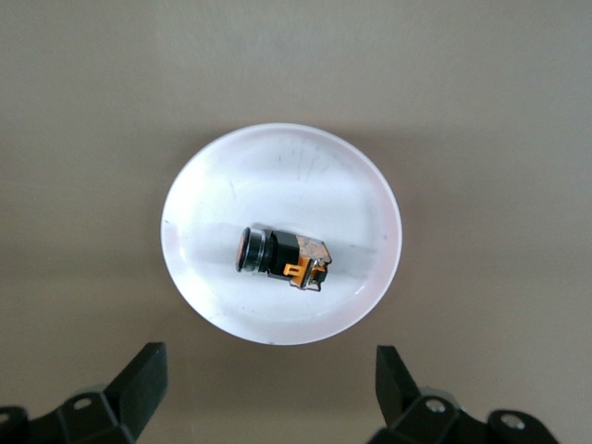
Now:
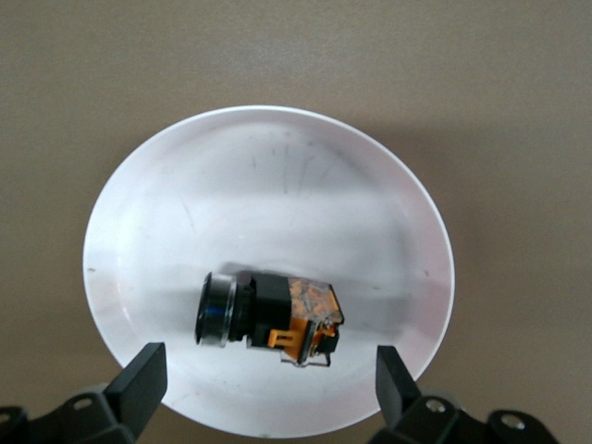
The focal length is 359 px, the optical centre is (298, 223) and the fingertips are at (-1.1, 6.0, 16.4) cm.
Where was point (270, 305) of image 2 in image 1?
[286, 249]
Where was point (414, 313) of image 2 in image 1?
[375, 264]
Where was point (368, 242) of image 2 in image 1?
[349, 215]
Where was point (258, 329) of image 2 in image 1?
[278, 262]
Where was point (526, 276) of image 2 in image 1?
[448, 244]
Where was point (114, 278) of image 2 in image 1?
[178, 229]
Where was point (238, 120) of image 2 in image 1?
[272, 131]
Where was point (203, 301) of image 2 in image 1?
[245, 244]
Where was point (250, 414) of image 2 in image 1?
[261, 329]
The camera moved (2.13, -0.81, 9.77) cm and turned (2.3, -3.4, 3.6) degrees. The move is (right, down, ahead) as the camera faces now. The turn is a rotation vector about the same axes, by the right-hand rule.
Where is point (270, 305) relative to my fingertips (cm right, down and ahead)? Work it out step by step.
Match in image 1: (286, 249)
Lens distortion: small
Corrected for the turn = (286, 249) rotated by (-2.3, 3.4, -3.6) degrees = (309, 264)
Disparity in y = 264 − 305 = -41 px
Pixels from centre = 264 − 223 = 41 px
Depth = (focal length × move down − pixels from centre × move ahead) ÷ disparity = (359 × (-0.81) − 41 × 9.77) ÷ (-41) = (-290.79 − 400.57) ÷ (-41) = -691.36 ÷ (-41) = 16.9 cm
Right of the camera = (x − centre x) × depth ÷ focal length = (270 − 298) × 16.9 ÷ 359 = -1.3 cm
Down from the camera = (y − centre y) × depth ÷ focal length = (305 − 223) × 16.9 ÷ 359 = 3.9 cm
From the fingertips = (right, down, depth) − fingertips = (-1.3, 3.9, 16.9) − (-1.1, 6.0, 16.4) = (-0.2, -2.1, 0.5) cm
Between the fingers? no
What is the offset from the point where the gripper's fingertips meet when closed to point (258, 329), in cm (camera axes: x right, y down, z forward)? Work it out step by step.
Match in image 1: (278, 262)
Lens distortion: small
Corrected for the turn = (278, 262) rotated by (-2.3, 3.4, -3.6) degrees = (302, 277)
Disparity in y = 277 − 329 = -52 px
Pixels from centre = 277 − 223 = 54 px
Depth = (focal length × move down − pixels from centre × move ahead) ÷ disparity = (359 × (-0.81) − 54 × 9.77) ÷ (-52) = (-290.79 − 527.58) ÷ (-52) = -818.37 ÷ (-52) = 15.7 cm
Right of the camera = (x − centre x) × depth ÷ focal length = (258 − 298) × 15.7 ÷ 359 = -1.7 cm
Down from the camera = (y − centre y) × depth ÷ focal length = (329 − 223) × 15.7 ÷ 359 = 4.6 cm
From the fingertips = (right, down, depth) − fingertips = (-1.7, 4.6, 15.7) − (-1.1, 6.0, 16.4) = (-0.6, -1.4, -0.7) cm
Between the fingers? maybe
